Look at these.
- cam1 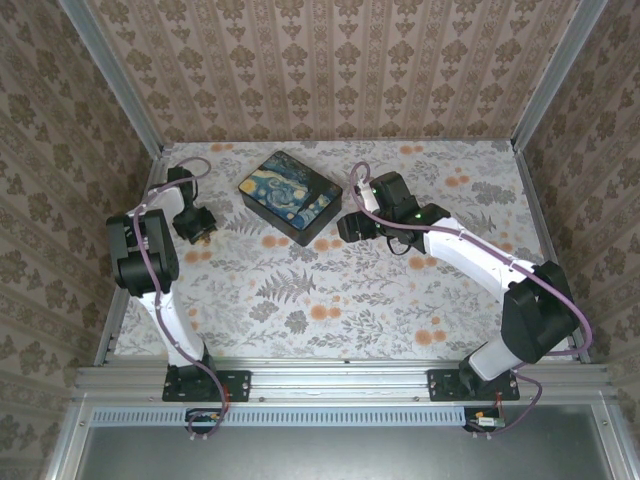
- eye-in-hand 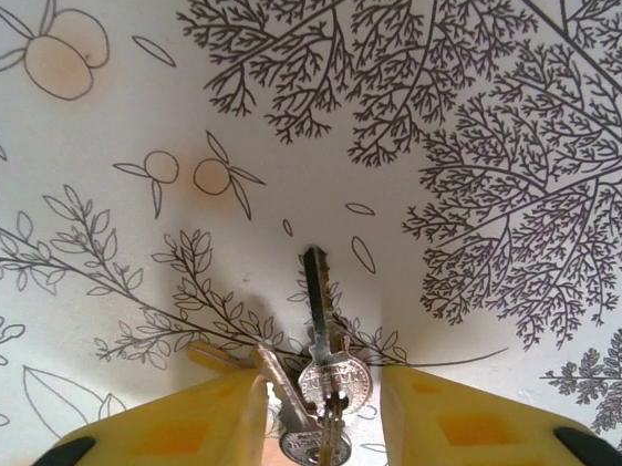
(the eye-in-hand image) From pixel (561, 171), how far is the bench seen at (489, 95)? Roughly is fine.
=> Approximately 2 cm
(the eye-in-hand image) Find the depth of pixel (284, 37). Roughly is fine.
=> Approximately 7 cm
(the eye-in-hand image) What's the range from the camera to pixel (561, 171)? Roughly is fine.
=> Approximately 9 cm
